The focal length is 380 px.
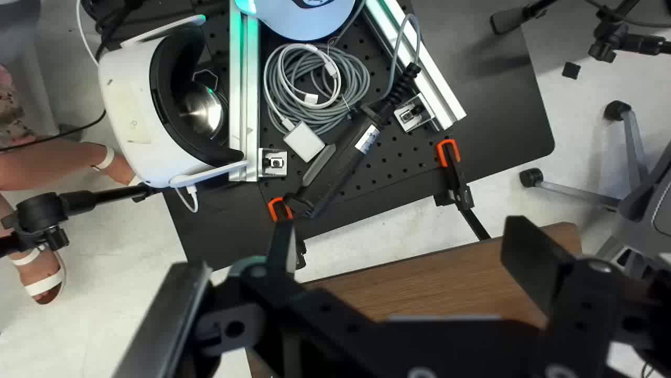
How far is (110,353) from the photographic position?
144.3cm

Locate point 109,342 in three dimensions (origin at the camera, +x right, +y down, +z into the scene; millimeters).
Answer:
(-849, 569, 1440)

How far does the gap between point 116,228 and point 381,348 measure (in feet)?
5.174

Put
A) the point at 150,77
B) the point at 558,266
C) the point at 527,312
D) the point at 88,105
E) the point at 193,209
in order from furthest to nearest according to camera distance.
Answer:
the point at 88,105, the point at 527,312, the point at 193,209, the point at 150,77, the point at 558,266

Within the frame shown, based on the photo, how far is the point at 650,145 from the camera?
1.452 metres

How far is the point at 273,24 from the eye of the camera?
52.8cm

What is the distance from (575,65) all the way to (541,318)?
3.615 ft

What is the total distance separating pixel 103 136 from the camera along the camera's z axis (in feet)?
4.442

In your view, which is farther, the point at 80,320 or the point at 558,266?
the point at 80,320

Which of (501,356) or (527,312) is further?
(527,312)

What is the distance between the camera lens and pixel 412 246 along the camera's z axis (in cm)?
147.9

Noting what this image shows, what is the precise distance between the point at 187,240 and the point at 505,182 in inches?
47.25

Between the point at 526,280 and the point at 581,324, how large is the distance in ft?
0.196

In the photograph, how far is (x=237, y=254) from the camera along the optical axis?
610mm

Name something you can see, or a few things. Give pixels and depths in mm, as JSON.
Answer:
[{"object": "headset", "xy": [131, 105], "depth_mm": 416}]

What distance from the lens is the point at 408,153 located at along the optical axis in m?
0.600

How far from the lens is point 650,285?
11.3 cm

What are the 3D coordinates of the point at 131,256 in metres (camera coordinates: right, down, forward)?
(-0.761, 0.244, 1.426)
